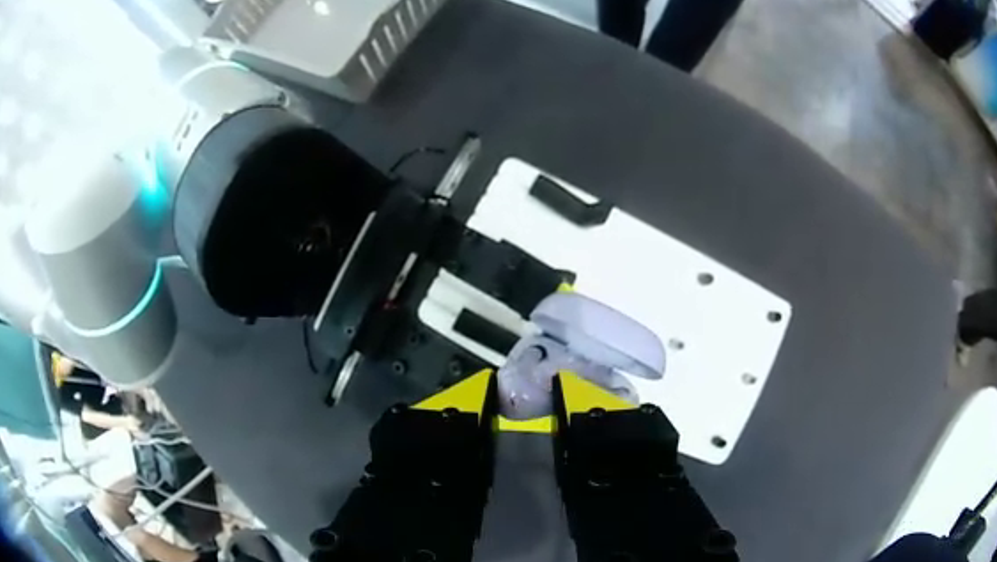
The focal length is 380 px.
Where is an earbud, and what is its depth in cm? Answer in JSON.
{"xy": [523, 387], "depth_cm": 10.4}
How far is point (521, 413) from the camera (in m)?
0.103
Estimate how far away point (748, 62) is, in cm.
115.9
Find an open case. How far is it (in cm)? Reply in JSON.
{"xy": [597, 337], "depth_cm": 10.9}
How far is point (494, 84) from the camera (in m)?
0.339
